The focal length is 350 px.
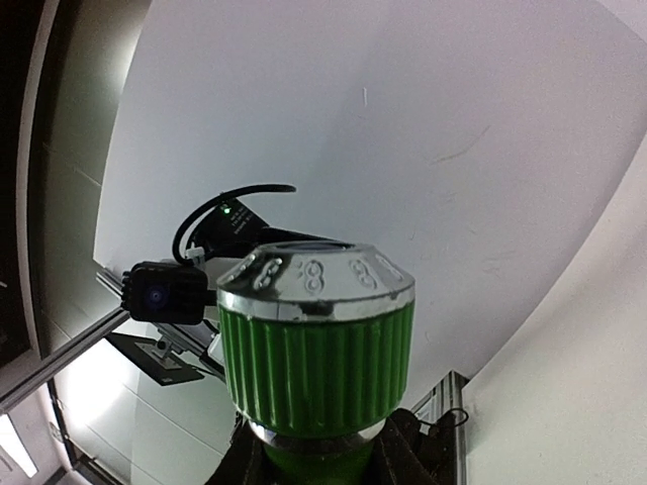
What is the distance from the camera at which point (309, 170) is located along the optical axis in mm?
608

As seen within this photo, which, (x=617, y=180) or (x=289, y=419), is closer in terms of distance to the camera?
(x=289, y=419)

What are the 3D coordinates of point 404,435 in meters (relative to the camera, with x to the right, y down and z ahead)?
(0.140, 0.304, 0.480)

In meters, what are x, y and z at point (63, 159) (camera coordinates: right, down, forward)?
(-1.181, -0.393, 1.302)

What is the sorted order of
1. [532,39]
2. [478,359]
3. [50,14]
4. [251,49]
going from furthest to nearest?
[50,14] > [478,359] > [251,49] > [532,39]

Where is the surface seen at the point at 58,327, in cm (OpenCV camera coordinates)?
(-170.5, 56.1, 182.5)

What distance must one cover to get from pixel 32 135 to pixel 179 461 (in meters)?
2.150

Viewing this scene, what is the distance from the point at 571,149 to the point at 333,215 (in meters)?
0.442

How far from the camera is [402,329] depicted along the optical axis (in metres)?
0.063

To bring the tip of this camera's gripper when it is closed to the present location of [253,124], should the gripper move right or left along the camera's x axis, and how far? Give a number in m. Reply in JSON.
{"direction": "left", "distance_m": 0.117}

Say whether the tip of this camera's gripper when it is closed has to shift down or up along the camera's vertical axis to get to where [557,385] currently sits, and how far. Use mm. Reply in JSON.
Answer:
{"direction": "down", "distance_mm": 147}

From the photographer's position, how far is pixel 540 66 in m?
0.434

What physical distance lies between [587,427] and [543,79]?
1.670ft

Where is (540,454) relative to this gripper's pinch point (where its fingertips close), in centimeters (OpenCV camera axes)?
(28.6, 22.0, 23.2)

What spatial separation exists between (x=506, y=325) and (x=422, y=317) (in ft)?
0.567

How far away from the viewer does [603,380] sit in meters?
0.298

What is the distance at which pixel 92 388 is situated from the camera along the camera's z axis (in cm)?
196.2

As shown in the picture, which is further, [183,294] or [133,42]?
[133,42]

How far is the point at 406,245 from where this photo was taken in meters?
0.604

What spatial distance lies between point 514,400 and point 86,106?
5.501ft

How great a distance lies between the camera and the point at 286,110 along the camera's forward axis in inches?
22.84

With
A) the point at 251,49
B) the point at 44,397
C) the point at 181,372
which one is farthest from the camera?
the point at 44,397

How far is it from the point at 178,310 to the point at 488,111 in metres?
0.526

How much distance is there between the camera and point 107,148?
1.203 meters

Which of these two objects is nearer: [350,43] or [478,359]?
[350,43]

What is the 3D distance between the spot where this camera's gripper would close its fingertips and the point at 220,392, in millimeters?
1584

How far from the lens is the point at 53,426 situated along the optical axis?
2581 mm
